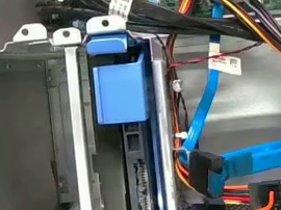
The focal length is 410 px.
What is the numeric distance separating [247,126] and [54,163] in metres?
0.159

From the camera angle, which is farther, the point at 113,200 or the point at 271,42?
the point at 271,42

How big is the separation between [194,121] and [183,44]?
72 mm

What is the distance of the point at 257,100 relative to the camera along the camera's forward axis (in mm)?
336

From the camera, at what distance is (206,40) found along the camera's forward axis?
318 mm

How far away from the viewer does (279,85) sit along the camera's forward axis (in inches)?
13.08

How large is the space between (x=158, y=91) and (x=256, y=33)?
0.330 ft

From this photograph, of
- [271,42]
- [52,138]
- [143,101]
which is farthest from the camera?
[52,138]

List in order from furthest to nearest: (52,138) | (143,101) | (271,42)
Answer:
1. (52,138)
2. (271,42)
3. (143,101)

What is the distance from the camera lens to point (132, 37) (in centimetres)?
18.5

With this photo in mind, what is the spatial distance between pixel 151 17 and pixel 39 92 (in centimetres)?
11.9

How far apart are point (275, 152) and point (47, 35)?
0.401 ft

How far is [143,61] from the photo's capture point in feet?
0.629

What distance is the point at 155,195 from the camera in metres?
0.200

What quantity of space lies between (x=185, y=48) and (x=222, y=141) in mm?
84

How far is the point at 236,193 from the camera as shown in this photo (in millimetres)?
198

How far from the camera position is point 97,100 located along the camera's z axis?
0.187 m

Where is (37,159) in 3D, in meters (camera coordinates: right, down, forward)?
(-0.071, 0.037, 0.305)

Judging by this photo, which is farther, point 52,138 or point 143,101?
point 52,138

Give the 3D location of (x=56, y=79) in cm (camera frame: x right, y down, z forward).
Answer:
(-6.7, -2.1, 34.7)

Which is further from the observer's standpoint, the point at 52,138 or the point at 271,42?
the point at 52,138

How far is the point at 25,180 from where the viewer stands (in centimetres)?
27.5

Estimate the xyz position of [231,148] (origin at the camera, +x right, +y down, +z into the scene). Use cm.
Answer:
(7.6, 3.6, 34.2)
